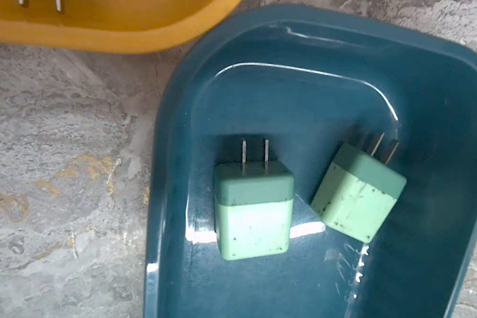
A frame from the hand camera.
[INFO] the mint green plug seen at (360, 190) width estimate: 4 centimetres
